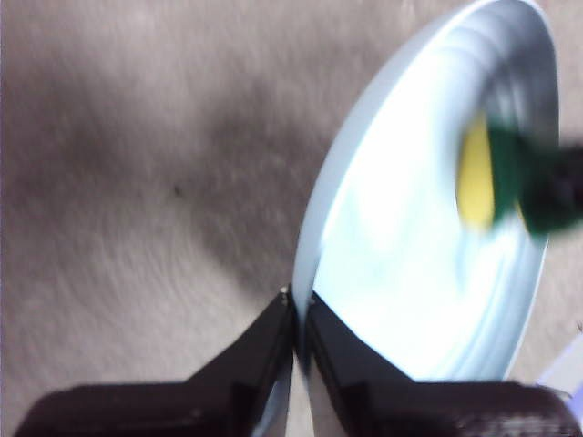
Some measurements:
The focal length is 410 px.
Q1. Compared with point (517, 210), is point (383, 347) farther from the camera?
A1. Nope.

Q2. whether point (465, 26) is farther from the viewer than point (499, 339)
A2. Nope.

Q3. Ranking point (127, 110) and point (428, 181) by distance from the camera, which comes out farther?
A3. point (127, 110)

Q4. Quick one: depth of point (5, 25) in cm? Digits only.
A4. 21.5

